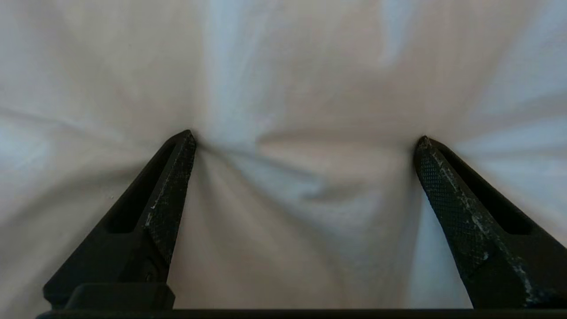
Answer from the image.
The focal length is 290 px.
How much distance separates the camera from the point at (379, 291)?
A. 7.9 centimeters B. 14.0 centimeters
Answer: B
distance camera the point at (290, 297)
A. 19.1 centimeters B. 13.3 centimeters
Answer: B
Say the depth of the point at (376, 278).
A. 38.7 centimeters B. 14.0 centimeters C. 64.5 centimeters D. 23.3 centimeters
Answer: B
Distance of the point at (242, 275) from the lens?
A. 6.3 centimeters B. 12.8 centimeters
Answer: B
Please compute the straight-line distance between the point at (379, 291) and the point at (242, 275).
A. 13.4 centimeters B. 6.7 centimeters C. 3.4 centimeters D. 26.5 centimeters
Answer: B
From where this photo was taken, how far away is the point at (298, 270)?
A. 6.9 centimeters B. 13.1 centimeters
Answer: B
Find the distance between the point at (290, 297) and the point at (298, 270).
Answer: 1.4 centimeters.
